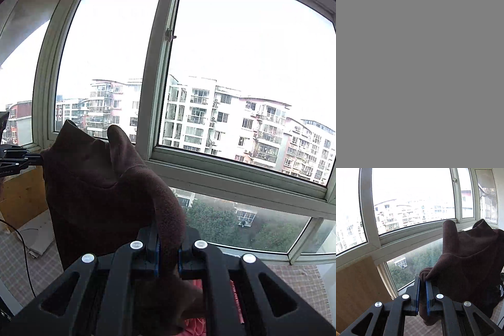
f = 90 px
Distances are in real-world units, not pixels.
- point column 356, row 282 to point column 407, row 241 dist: 0.342 meters.
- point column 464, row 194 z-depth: 0.945 meters.
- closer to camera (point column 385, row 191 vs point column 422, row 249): Point column 385, row 191.
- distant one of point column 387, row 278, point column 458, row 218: Point column 458, row 218.
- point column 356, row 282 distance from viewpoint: 0.312 meters.
